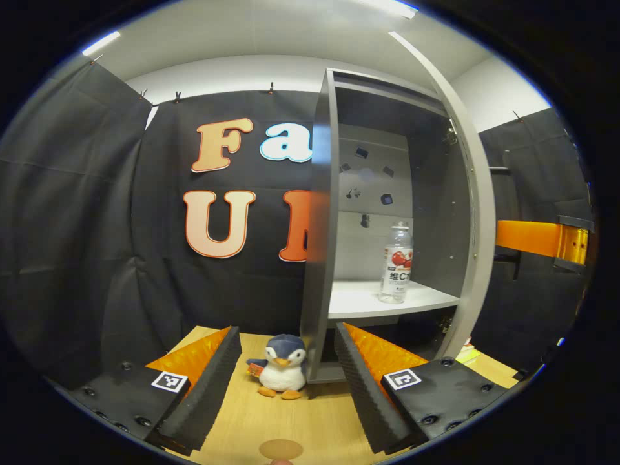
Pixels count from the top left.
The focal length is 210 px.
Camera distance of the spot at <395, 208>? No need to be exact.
71cm

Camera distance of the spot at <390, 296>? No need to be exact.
43cm

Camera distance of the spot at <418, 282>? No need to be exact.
63cm

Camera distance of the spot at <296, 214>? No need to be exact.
83cm

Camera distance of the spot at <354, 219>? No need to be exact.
69cm

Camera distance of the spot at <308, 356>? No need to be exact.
42cm

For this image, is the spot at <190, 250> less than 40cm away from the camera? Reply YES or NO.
NO

